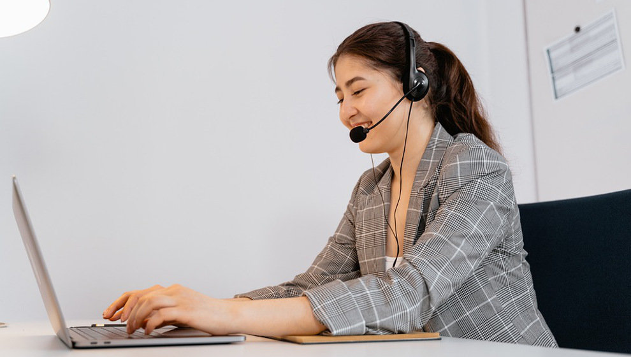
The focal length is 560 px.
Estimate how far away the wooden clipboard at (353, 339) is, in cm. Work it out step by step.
Opposite edges: (280, 340), (441, 336)
True size ~ 20.8 cm
Size in pixels = sqrt((441 - 280)**2 + (340 - 336)**2) = 161 px
Depth = focal length * true size / size in pixels = 560 * 20.8 / 161 = 72.3 cm
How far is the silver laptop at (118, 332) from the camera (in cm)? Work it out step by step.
Opposite edges: (11, 178), (245, 339)
True size ~ 33.4 cm
Size in pixels = sqrt((245 - 11)**2 + (339 - 178)**2) = 284 px
Depth = focal length * true size / size in pixels = 560 * 33.4 / 284 = 65.9 cm
